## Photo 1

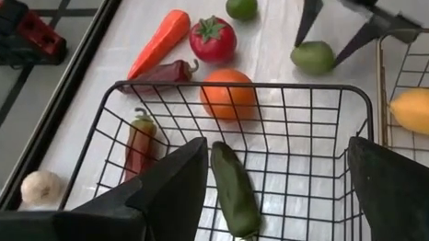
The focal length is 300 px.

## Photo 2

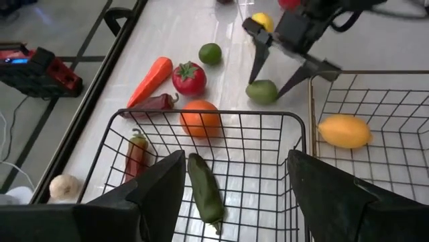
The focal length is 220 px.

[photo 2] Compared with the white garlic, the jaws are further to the right in the image.
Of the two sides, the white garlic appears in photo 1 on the left.
